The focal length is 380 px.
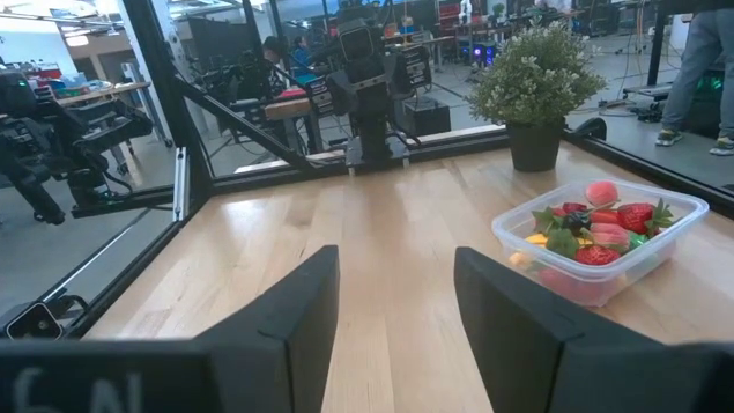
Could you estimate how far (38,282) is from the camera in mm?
2618

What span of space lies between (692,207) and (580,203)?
98 mm

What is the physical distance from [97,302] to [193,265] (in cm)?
11.6

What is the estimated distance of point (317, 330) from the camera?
7.3cm

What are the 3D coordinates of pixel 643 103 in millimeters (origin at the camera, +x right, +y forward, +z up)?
(2630, 3526, 979)

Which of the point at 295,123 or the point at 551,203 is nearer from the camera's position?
the point at 551,203

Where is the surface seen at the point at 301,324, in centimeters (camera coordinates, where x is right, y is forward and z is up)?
(-1.1, 6.1, -1.9)

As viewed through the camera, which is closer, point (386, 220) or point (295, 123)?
point (386, 220)

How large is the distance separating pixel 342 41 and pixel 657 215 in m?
0.438

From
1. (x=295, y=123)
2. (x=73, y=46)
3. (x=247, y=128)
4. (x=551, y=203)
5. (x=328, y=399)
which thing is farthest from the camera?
(x=73, y=46)

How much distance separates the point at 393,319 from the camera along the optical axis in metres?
0.347

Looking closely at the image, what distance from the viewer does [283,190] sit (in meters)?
0.729

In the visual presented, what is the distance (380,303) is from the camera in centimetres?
37.1

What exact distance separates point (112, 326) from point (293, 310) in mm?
450

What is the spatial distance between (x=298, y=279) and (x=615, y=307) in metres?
0.335

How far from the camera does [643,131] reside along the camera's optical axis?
319.3 centimetres

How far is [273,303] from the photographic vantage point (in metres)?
0.068

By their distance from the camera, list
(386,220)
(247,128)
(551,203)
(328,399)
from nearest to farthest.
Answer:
(328,399), (551,203), (386,220), (247,128)

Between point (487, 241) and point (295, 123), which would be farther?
point (295, 123)

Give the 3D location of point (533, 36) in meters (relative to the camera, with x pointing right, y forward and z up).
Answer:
(0.232, 0.517, 0.237)

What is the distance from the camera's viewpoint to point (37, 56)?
13.081ft

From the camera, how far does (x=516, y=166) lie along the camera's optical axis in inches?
24.66

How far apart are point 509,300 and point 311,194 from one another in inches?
24.60
